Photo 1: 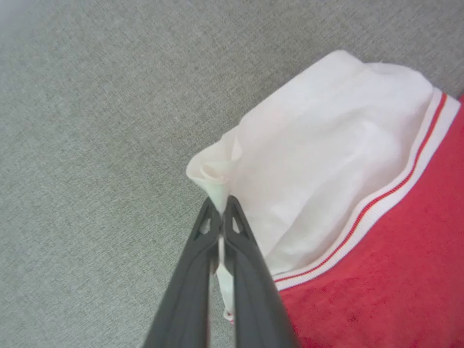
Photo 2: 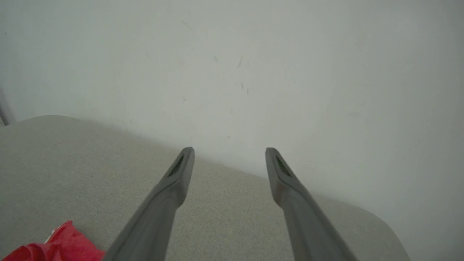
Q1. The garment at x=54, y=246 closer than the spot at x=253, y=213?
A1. yes

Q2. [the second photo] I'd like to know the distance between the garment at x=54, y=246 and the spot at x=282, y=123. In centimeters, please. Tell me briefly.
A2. Somewhere around 47.3 centimeters.

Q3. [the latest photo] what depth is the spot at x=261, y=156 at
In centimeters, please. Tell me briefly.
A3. Approximately 52.1 centimeters.

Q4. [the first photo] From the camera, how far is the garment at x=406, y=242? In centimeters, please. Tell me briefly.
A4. The garment at x=406, y=242 sits about 13.4 centimeters away.

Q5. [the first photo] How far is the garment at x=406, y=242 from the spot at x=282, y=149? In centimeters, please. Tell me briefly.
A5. About 8.9 centimeters apart.

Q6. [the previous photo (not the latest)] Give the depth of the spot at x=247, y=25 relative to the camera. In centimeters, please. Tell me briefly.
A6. That's 14.2 centimeters.

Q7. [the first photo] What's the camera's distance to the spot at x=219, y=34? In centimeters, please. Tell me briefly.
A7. 14.3 centimeters from the camera.

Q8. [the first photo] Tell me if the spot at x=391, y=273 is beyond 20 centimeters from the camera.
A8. no

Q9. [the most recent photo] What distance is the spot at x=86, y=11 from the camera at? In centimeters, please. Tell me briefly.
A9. 46.2 centimeters, roughly.

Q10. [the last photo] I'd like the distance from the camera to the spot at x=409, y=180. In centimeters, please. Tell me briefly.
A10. 44.3 centimeters.

